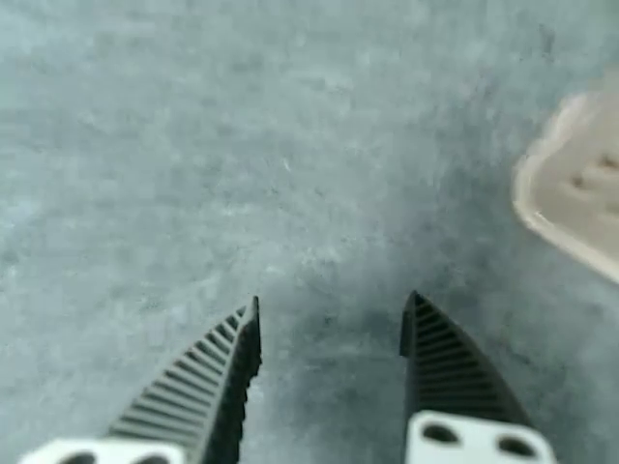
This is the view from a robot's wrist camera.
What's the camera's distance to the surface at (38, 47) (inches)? 6.8 inches.
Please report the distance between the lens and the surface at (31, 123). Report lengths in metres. 0.170 metres.
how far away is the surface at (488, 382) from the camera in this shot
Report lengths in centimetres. 8.7 centimetres.
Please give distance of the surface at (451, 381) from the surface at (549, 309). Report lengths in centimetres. 9.1 centimetres.
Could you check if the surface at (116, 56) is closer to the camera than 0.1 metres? Nope.
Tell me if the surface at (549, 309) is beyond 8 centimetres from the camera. Yep.
